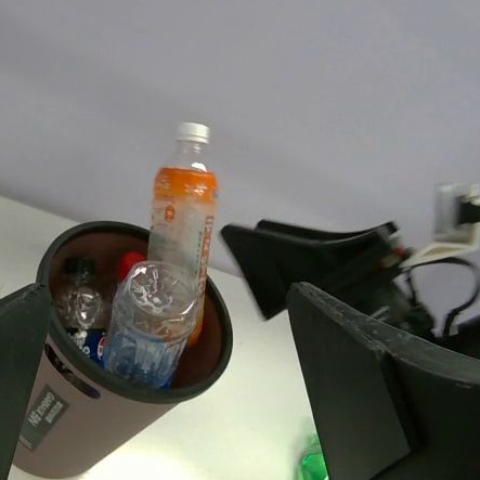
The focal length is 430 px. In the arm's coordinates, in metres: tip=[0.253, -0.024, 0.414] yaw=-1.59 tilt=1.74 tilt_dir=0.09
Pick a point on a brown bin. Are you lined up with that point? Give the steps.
Brown bin: pixel (86, 412)
Going straight down, the gripper lands: below the image
Error right in the image ≈ 0.046 m
Error up in the image ≈ 0.077 m
Image right, in the arm's axes = (cos(yaw), sin(yaw)) = (cos(-1.59), sin(-1.59)) = (-0.019, -1.000)
Image up, in the arm's axes = (-sin(yaw), cos(yaw)) = (1.000, -0.019)
Move = error right × image right + error up × image up = 0.046 × (-0.019, -1.000) + 0.077 × (1.000, -0.019) = (0.076, -0.047) m
Target = tip + move = (0.253, -0.024) + (0.076, -0.047) = (0.329, -0.071) m
Length of the move = √(0.076² + (-0.047)²) = 0.089 m
Lined up (within 0.02 m)? 0.089 ≥ 0.02, so no
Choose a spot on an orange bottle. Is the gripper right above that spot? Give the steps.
Orange bottle: pixel (184, 202)
Going straight down, the gripper lands: below the image
Error right in the image ≈ 0.063 m
Error up in the image ≈ 0.228 m
Image right, in the arm's axes = (cos(yaw), sin(yaw)) = (cos(-1.59), sin(-1.59)) = (-0.019, -1.000)
Image up, in the arm's axes = (-sin(yaw), cos(yaw)) = (1.000, -0.019)
Move = error right × image right + error up × image up = 0.063 × (-0.019, -1.000) + 0.228 × (1.000, -0.019) = (0.227, -0.067) m
Target = tip + move = (0.253, -0.024) + (0.227, -0.067) = (0.480, -0.091) m
Length of the move = √(0.227² + (-0.067)²) = 0.237 m
Lined up (within 0.02 m)? 0.237 ≥ 0.02, so no
